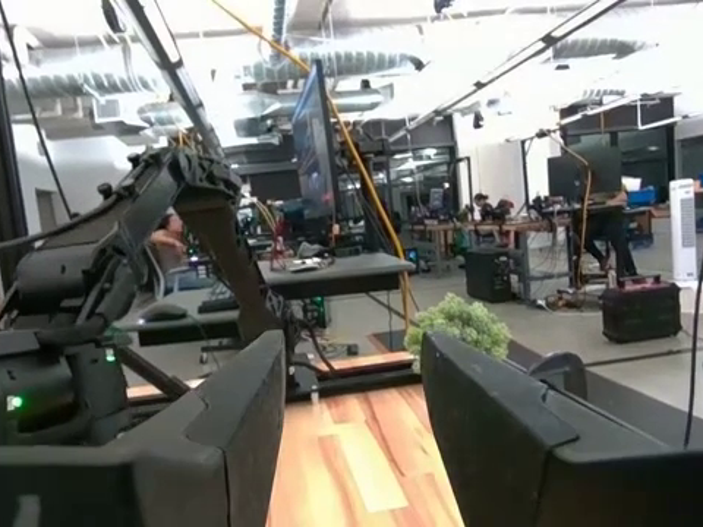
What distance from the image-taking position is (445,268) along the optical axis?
5479 millimetres

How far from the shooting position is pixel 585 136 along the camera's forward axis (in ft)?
17.84

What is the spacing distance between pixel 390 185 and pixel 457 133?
3.096 feet

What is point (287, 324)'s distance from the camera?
2.476ft

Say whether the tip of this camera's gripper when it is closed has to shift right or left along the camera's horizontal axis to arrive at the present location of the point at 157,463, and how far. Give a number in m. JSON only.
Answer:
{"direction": "left", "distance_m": 0.019}

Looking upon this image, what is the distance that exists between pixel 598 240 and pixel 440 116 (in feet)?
6.95

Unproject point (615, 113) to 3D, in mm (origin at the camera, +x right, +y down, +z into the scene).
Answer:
(2923, -1667, 5483)

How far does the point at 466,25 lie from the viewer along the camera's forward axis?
4.29 meters

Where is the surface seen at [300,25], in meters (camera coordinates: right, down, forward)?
(-0.432, -2.016, 3.990)

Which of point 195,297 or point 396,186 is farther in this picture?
point 396,186

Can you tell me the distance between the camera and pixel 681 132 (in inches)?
214.21

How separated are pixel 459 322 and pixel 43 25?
419.0cm

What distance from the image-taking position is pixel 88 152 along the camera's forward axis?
15.477 feet

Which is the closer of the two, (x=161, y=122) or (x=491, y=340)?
(x=491, y=340)

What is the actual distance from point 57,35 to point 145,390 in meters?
3.90

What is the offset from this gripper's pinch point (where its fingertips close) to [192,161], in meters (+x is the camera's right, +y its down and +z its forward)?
(-0.167, -0.125, 0.373)

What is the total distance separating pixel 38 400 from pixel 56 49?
4384 millimetres

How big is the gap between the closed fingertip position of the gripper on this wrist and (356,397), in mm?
637

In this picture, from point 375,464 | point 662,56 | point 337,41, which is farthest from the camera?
point 662,56

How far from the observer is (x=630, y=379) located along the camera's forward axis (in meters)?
2.83

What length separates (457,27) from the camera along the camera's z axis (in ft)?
14.06

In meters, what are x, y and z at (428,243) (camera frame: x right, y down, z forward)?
(0.855, -0.223, 5.447)

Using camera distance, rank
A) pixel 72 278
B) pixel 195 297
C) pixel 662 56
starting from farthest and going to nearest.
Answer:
pixel 662 56, pixel 195 297, pixel 72 278

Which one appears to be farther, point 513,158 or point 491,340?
point 513,158

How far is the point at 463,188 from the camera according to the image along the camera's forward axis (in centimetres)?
544.3

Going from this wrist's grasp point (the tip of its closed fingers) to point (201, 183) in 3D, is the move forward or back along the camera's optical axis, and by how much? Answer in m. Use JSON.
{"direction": "forward", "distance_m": 0.399}

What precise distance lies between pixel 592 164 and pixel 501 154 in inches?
43.01
